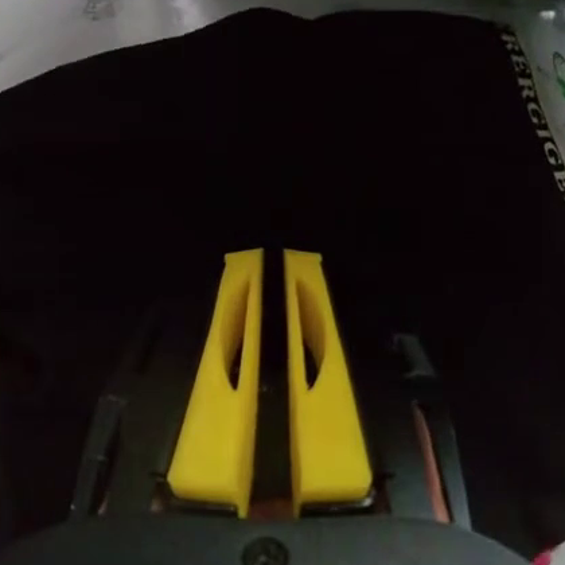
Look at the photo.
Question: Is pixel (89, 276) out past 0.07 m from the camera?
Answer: yes

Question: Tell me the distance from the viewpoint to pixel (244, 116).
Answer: 0.201 m

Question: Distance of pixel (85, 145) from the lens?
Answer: 0.191 m

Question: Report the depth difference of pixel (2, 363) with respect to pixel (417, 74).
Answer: -0.036 m

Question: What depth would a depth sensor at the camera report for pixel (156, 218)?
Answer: 0.189 m

